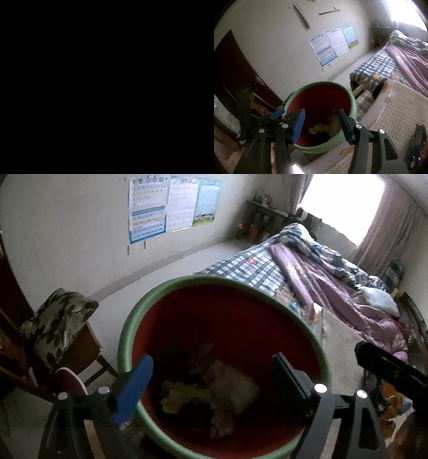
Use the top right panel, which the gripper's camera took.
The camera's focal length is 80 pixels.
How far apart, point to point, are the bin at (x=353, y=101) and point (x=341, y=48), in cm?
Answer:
roughly 167.0 centimetres
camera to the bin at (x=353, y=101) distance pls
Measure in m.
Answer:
roughly 0.190 metres
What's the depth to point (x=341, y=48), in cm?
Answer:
roughly 154.4 centimetres
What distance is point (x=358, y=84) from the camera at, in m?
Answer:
roughly 0.884 metres
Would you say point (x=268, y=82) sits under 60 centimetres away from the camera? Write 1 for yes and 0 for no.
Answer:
0
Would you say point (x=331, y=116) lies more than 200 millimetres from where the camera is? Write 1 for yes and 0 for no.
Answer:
1
